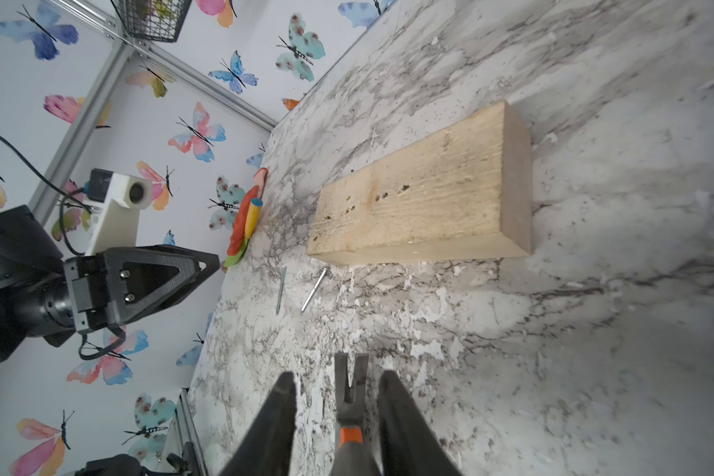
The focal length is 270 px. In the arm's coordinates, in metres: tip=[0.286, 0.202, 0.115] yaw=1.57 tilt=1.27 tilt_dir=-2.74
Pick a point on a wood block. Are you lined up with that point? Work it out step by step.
Wood block: pixel (436, 203)
Where the gripper would land if lowered straight down: (486, 407)
Gap right in the picture ~ 0.021 m, ignoring height (the point only appears left of the landing spot because of the viewpoint)
Gap up in the picture ~ 0.103 m
Picture right, in the arm's axes = (cos(yaw), sin(yaw)) = (cos(1.57), sin(1.57)) = (0.001, 1.000)
Picture up, in the arm's axes = (-sin(yaw), cos(yaw)) = (-1.000, 0.001)
Move = gap right * picture right + gap up * picture up = 0.021 * (0.001, 1.000) + 0.103 * (-1.000, 0.001) = (-0.103, 0.021) m
Target = tip + move = (0.286, 0.202) + (-0.103, 0.021) = (0.183, 0.223) m
Distance to move = sqrt((-0.103)**2 + 0.021**2) = 0.105 m
Lined up (within 0.02 m)? 0.105 >= 0.02, so no
